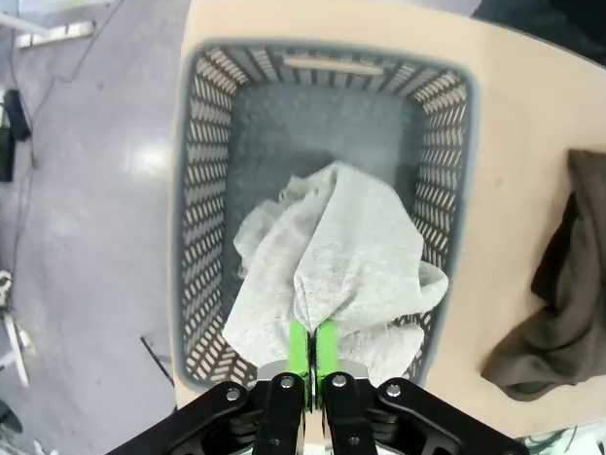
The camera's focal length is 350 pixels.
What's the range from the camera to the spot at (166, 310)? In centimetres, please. 140.1 centimetres
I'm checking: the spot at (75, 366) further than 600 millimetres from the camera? yes
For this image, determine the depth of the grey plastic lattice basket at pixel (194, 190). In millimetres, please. 280 millimetres
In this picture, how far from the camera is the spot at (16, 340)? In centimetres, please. 150.6 centimetres
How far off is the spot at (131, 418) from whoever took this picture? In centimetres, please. 158.3 centimetres
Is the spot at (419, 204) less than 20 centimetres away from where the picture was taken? no
